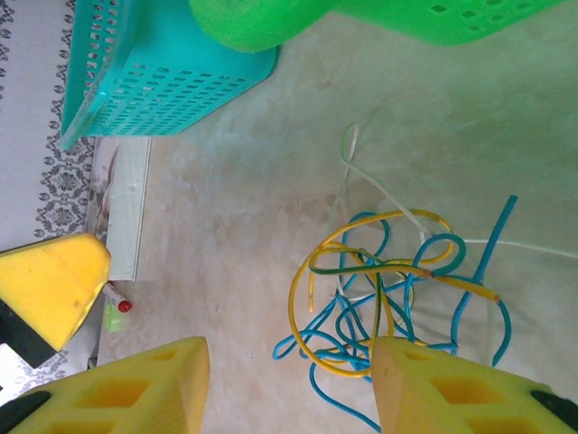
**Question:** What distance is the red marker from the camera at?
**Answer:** ~46.4 cm

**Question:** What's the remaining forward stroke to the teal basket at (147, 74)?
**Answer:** ~16.0 cm

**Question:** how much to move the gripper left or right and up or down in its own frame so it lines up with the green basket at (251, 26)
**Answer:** left by 1.0 cm; up by 7.8 cm

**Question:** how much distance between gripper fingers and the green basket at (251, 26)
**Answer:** ~8.4 cm

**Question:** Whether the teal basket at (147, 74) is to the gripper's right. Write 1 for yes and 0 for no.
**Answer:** 0

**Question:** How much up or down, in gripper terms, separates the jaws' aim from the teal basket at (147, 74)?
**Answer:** up by 5.9 cm

